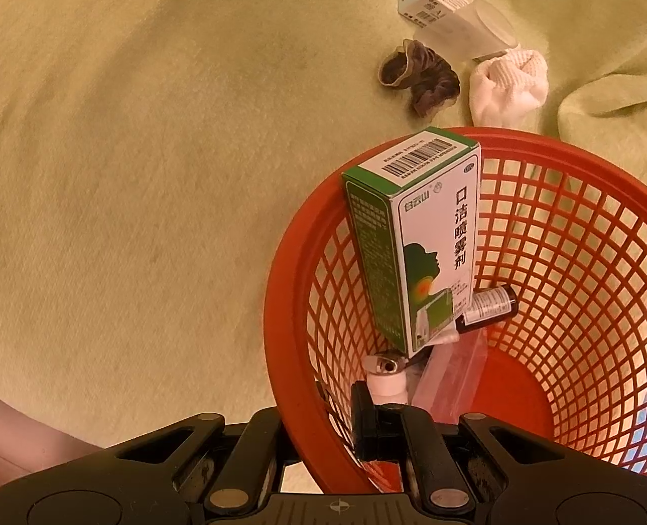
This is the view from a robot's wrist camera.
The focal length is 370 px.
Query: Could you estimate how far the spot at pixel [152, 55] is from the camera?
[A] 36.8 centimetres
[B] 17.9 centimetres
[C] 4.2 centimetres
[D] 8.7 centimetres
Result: [B] 17.9 centimetres
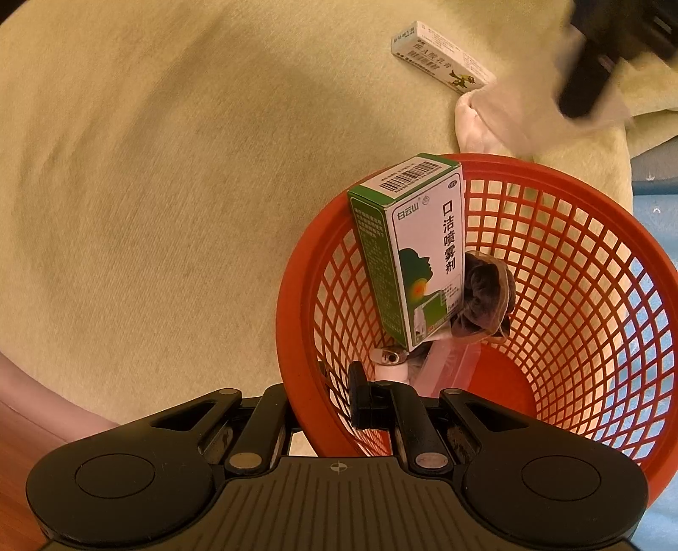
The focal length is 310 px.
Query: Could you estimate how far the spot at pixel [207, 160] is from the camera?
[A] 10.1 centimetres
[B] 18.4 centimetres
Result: [B] 18.4 centimetres
